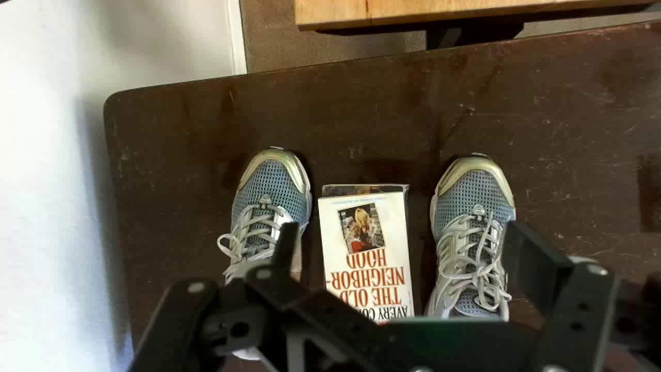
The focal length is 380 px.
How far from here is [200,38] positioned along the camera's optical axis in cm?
85.4

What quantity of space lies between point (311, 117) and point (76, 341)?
1.463 feet

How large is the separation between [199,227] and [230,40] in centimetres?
63.4

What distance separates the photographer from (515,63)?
0.475 m

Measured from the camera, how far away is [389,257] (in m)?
0.462

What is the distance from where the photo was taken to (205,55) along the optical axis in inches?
34.25

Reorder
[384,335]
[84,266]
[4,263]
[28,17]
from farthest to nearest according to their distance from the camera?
1. [84,266]
2. [28,17]
3. [4,263]
4. [384,335]

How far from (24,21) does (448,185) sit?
559mm

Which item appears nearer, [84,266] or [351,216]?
[351,216]

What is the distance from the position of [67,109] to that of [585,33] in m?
0.679

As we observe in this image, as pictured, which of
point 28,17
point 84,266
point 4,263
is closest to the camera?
point 4,263

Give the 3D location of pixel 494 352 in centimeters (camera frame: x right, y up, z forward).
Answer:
(3.6, -3.7, 8.5)

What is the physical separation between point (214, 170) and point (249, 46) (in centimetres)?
58.4

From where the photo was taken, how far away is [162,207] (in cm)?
55.9

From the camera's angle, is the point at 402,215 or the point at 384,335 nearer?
the point at 384,335

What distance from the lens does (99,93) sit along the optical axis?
1.875ft

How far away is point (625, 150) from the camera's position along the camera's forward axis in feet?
1.520

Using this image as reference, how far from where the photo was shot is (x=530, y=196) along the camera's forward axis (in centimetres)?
48.1

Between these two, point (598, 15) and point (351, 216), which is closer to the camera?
point (351, 216)

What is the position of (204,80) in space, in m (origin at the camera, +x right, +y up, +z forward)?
(-0.183, 0.155, 0.541)

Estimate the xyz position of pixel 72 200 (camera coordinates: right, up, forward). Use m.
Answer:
(-0.359, -0.016, 0.521)

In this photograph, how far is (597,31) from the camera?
462 millimetres

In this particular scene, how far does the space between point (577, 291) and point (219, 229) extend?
506 millimetres
